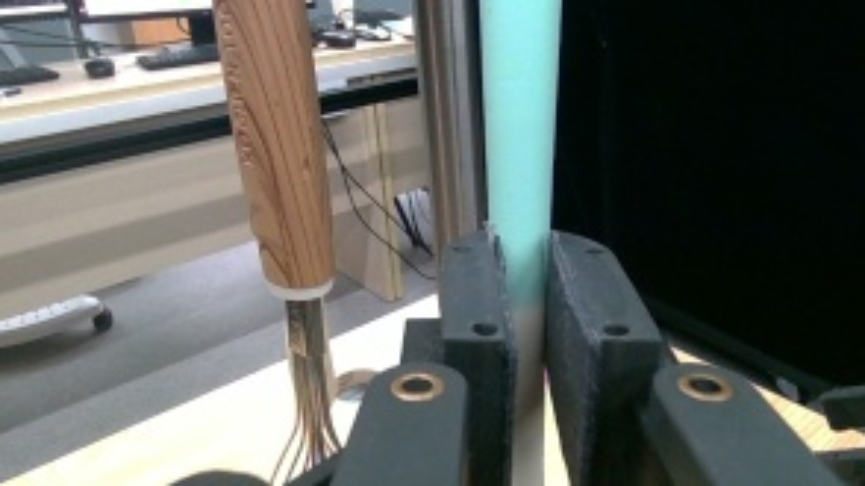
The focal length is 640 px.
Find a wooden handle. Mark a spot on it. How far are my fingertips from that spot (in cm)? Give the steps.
Where the fingertips would meet: pixel (511, 292), depth ≈ 11.4 cm
Wooden handle: pixel (266, 86), depth ≈ 13.2 cm
Forward = object depth - fingertip depth = 13.2 - 11.4 = 1.8 cm
Right of the fingertips ≈ -4.9 cm
Down from the fingertips ≈ -4.1 cm
Total distance = √(forward² + right² + down²) = √(1.8² + (-4.9)² + (-4.1)²) = 6.6 cm
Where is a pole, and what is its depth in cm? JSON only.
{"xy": [445, 60], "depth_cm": 18.1}
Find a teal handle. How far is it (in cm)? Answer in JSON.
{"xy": [519, 75], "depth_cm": 9.4}
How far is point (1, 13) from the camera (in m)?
1.44
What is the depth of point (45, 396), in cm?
158.1
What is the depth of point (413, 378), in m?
0.07
